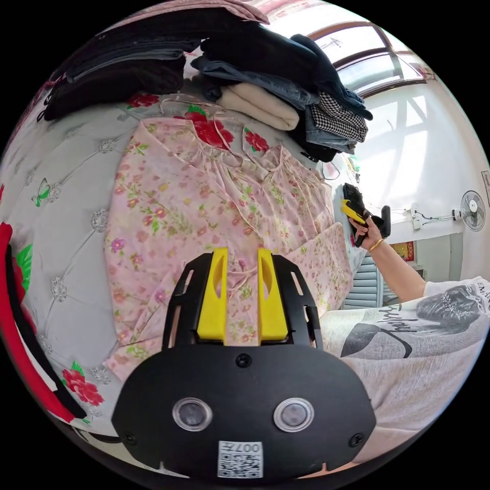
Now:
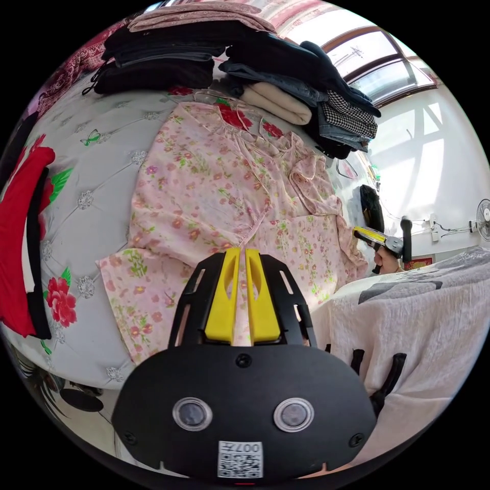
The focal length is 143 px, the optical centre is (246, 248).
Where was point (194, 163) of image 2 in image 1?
[170, 222]
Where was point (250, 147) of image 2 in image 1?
[235, 175]
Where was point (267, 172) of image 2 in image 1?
[257, 207]
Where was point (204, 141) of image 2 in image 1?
[178, 179]
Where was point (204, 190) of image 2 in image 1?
[188, 253]
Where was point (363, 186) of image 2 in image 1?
[346, 185]
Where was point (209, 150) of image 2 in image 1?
[185, 194]
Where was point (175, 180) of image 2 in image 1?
[151, 252]
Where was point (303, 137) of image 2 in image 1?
[288, 144]
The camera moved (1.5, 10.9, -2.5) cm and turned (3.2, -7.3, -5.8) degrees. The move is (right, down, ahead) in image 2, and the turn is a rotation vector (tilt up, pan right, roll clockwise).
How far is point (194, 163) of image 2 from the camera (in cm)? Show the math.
Same point in image 1: (170, 222)
Lens distortion: too large to triangulate
Depth by eye ≈ 20.6 cm
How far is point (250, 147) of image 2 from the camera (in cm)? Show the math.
Same point in image 1: (235, 175)
Lens distortion: too large to triangulate
Depth by eye ≈ 28.5 cm
